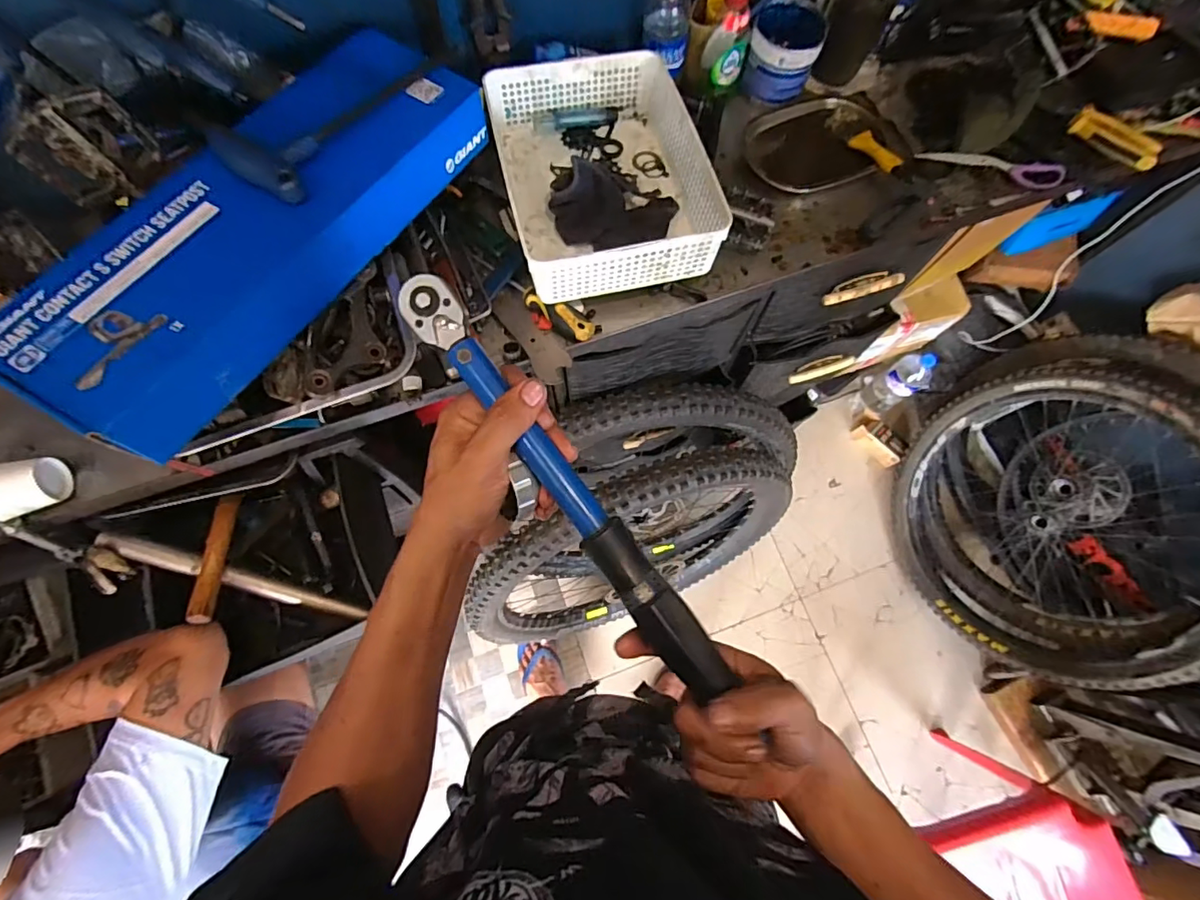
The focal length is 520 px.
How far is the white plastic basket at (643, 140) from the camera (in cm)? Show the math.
Edges: (581, 57), (635, 290)
Real span parallel to the image plane: about 31.5 cm
Span in the image = sqrt((635 - 581)^2 + (290 - 57)^2) = 239 px
Distance = focal length * real span / span in the image = 520 * 31.5 / 239 = 68.5 cm
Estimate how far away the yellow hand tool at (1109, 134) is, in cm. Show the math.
Edges: (1073, 117), (1158, 163)
Real span parallel to the image plane: about 13.9 cm
Span in the image = sqrt((1158 - 1073)^2 + (163 - 117)^2) = 97 px
Distance = focal length * real span / span in the image = 520 * 13.9 / 97 = 74.5 cm
